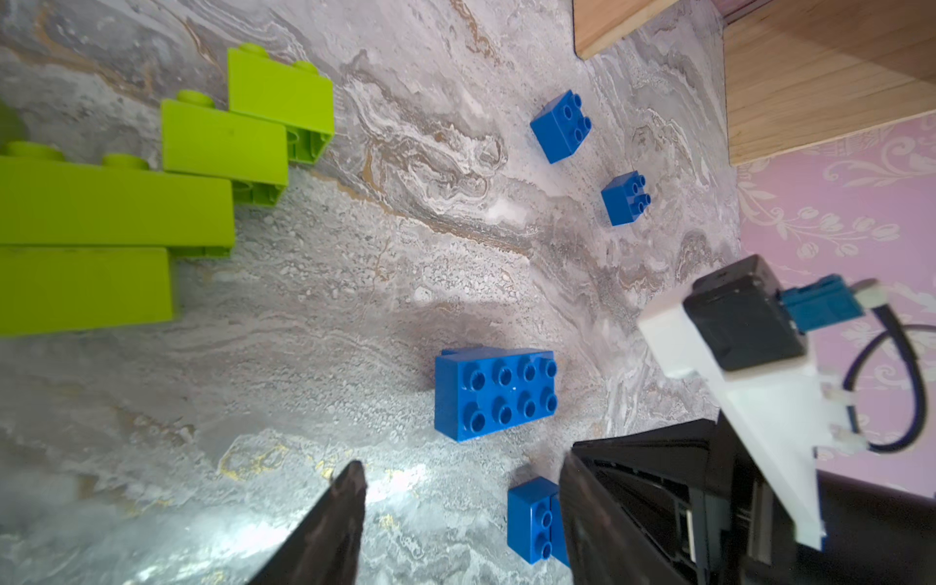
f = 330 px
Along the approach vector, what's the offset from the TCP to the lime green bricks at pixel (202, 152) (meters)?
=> 0.041
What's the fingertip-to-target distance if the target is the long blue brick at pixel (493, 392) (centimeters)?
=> 5.6
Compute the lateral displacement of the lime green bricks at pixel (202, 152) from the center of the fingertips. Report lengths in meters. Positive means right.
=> -0.077
